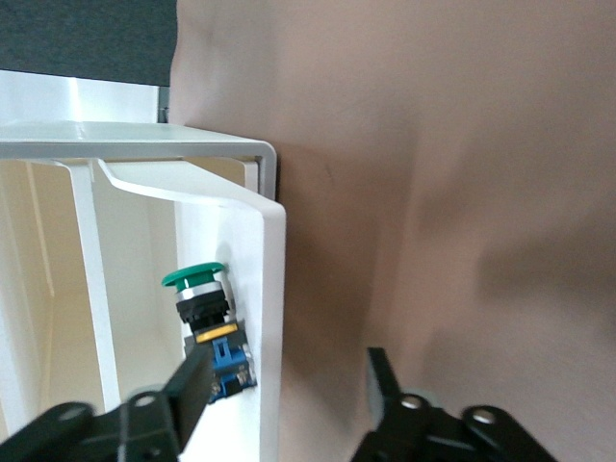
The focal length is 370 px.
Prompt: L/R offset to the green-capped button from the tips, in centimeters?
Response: left 5.9 cm

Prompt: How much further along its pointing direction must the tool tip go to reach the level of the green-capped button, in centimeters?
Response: 6.7 cm

